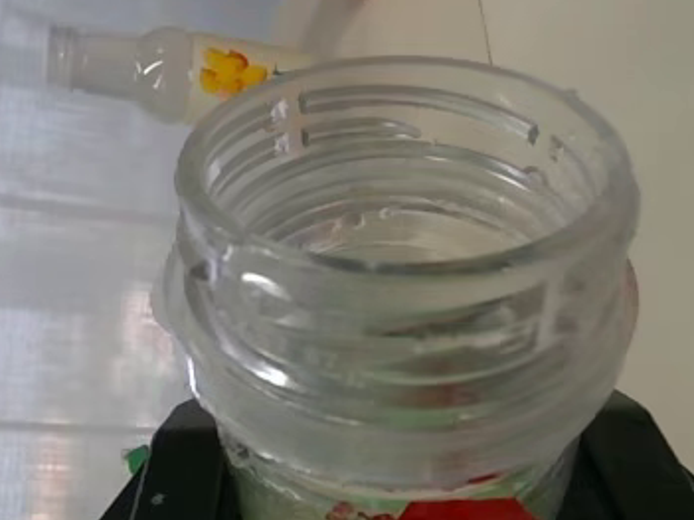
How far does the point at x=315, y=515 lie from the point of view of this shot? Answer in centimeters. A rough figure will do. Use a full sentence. The z-distance from the camera to the point at x=315, y=515 is 7 cm.
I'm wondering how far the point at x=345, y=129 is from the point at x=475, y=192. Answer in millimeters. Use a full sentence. The direct distance between the point at x=475, y=192 and the point at x=345, y=129 works out to 15 mm.
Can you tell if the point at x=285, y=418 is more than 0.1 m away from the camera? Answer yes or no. no
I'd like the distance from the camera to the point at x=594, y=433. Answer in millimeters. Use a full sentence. From the viewpoint of this photo, the point at x=594, y=433 is 72 mm away.
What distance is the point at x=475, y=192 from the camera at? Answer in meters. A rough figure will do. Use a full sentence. From where the picture was taken, the point at x=475, y=192 is about 0.08 m away.
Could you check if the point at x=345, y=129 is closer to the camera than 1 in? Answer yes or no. no
